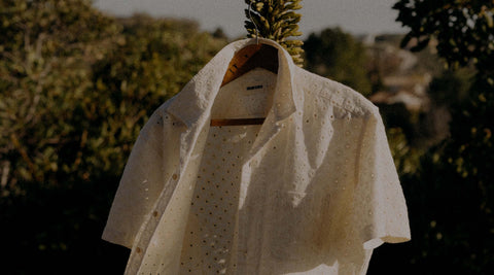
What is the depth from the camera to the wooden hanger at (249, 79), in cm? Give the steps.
Edge pixels: (267, 44), (234, 128)
Actual span parallel to the image plane ~ 20.2 cm
Apparent span = sqrt((267 - 234)**2 + (128 - 44)**2) = 90 px
Focal length ~ 1300 px
Depth = focal length * actual span / apparent span = 1300 * 20.2 / 90 = 291.8 cm
